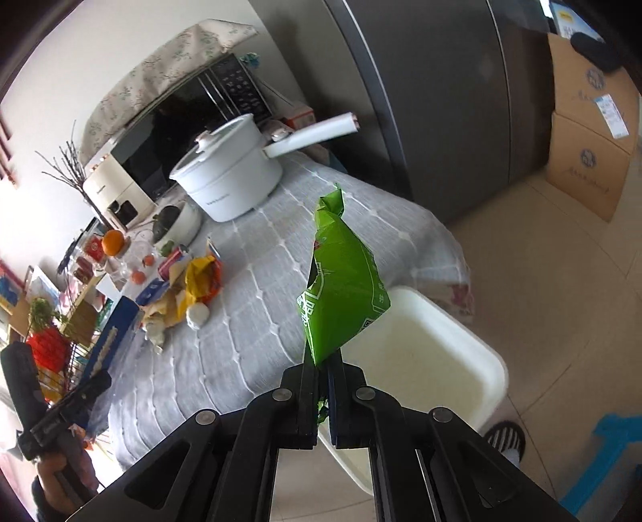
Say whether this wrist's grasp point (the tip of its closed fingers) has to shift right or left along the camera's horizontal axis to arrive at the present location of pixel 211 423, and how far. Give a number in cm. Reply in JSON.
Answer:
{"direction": "left", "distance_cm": 3.6}

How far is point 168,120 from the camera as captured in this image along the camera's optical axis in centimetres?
46.1

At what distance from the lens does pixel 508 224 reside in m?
0.576

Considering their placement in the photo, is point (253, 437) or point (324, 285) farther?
point (324, 285)

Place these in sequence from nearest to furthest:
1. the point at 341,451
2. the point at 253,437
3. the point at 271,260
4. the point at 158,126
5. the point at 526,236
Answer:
the point at 253,437, the point at 341,451, the point at 271,260, the point at 158,126, the point at 526,236

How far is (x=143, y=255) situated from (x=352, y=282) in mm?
778

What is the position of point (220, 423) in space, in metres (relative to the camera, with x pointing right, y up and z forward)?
(-0.033, -0.046, 0.066)

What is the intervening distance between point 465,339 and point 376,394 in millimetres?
250

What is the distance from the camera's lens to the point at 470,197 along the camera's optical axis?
1.907 ft

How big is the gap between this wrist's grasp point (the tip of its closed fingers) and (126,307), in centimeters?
20.3

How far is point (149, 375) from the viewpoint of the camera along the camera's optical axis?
0.367 m

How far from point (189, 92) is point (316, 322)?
70.4 cm

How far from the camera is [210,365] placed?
327mm

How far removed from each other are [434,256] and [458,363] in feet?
0.533

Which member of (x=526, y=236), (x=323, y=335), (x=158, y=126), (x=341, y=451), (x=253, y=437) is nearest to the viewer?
(x=253, y=437)

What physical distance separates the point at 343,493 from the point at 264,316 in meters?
0.436

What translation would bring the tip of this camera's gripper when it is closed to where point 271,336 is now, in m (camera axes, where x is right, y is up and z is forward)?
(-0.068, -0.033, 0.183)

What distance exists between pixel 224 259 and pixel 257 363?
9.84 inches

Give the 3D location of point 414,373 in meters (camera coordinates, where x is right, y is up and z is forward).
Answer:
(0.145, -0.143, 0.354)

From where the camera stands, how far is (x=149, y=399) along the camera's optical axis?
33.0cm

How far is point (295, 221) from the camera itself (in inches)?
16.90

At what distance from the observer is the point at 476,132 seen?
43.6 centimetres

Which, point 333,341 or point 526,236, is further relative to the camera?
point 526,236

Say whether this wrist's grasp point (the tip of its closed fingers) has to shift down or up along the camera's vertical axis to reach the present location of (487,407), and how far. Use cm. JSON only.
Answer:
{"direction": "down", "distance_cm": 10.6}

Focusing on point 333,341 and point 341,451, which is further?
point 341,451

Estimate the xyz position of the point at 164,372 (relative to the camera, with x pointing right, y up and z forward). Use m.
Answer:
(-0.284, -0.161, 0.356)

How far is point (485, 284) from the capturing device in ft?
1.724
